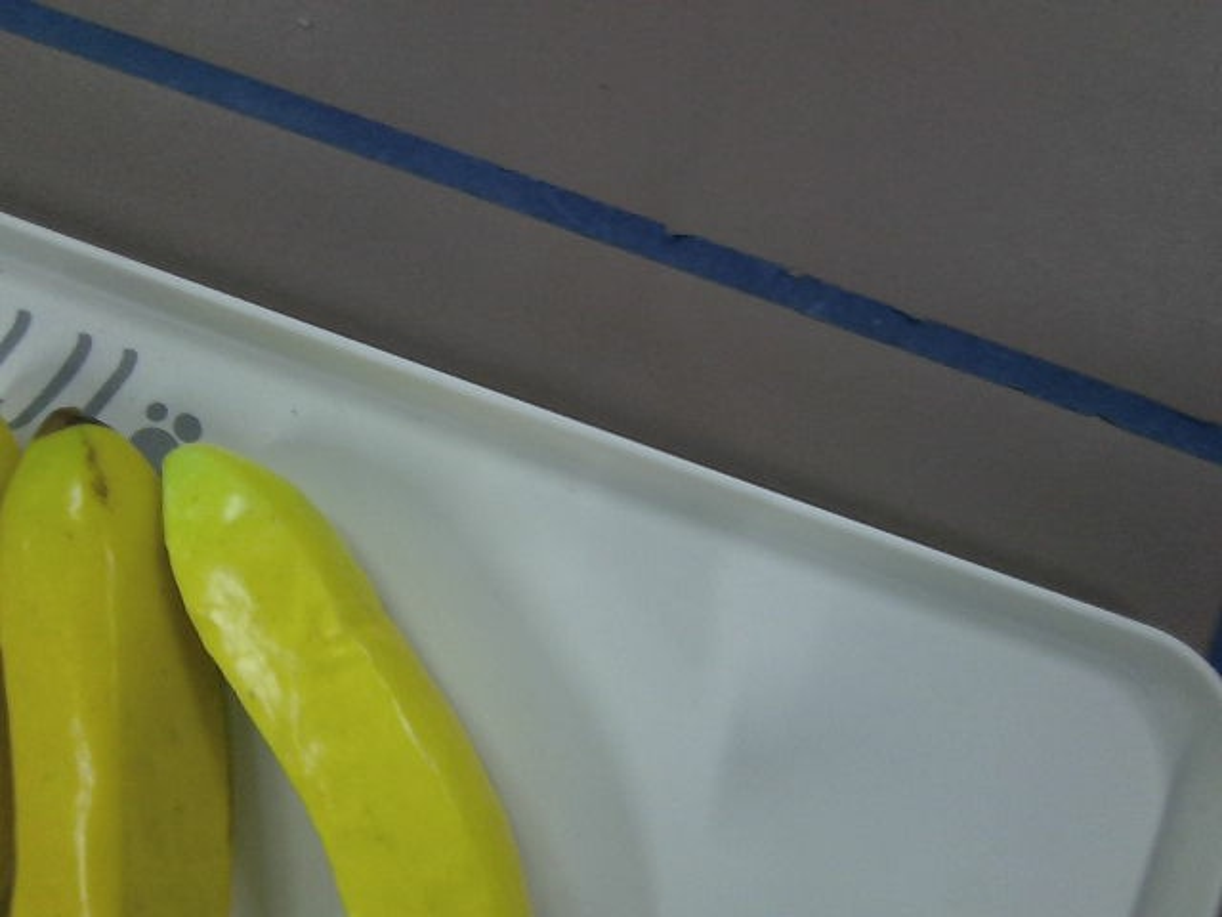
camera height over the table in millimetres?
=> It's 217 millimetres up.
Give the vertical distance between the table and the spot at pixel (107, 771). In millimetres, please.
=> It's 44 millimetres up.
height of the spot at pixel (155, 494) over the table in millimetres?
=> It's 25 millimetres up.
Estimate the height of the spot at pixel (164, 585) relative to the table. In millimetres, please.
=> Its height is 28 millimetres.
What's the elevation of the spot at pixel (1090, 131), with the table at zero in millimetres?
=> It's 0 millimetres up.
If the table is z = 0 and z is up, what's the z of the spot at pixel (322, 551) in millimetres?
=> It's 29 millimetres up.
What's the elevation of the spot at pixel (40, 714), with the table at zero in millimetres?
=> It's 43 millimetres up.
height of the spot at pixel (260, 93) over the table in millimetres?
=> Its height is 0 millimetres.
